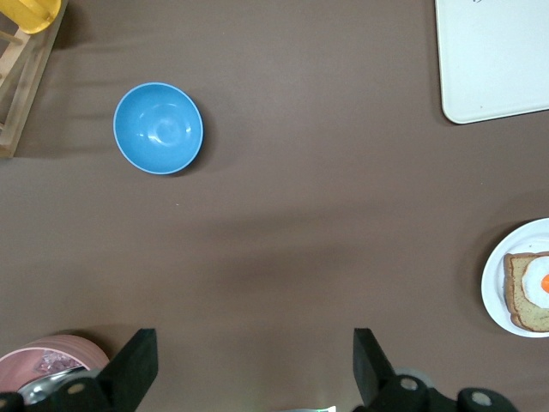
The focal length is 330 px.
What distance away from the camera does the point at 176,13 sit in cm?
51.0

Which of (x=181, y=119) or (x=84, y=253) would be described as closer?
(x=181, y=119)

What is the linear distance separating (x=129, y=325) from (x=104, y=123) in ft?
1.198

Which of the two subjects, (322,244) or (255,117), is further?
(322,244)

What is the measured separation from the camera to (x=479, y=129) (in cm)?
54.6

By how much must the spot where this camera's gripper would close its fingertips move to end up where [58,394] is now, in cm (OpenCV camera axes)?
(-5.7, -0.5, -6.3)

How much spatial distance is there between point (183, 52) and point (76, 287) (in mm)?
451

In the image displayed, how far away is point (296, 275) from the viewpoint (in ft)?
1.953

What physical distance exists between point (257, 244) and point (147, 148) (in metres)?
0.243

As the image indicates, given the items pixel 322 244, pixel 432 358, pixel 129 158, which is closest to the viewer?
pixel 129 158

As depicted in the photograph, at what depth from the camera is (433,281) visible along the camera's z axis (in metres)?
0.599

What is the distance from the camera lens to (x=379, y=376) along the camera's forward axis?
11.3 centimetres

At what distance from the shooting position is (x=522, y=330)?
591 millimetres

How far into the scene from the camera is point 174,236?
580 millimetres

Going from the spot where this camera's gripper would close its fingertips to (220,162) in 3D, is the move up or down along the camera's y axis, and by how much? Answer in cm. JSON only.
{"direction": "up", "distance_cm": 14.1}

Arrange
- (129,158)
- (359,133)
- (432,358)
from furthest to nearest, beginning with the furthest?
1. (432,358)
2. (359,133)
3. (129,158)

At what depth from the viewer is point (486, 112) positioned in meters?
0.540

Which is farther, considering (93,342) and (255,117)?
(93,342)

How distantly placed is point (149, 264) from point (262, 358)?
274 mm

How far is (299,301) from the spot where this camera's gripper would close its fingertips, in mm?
456

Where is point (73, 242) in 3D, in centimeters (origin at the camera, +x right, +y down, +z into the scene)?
(-36.0, 5.8, 58.2)

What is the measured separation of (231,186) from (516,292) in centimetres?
51.3

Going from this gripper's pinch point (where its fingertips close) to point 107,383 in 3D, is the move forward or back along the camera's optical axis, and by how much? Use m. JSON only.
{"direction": "back", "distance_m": 0.051}

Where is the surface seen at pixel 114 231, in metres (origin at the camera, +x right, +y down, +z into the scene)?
(-0.284, 0.038, 0.578)

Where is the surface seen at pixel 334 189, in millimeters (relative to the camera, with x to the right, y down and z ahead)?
(98, -35, 565)

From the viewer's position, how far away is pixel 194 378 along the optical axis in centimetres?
63.6

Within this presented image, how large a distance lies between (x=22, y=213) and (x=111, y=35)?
33.7 cm
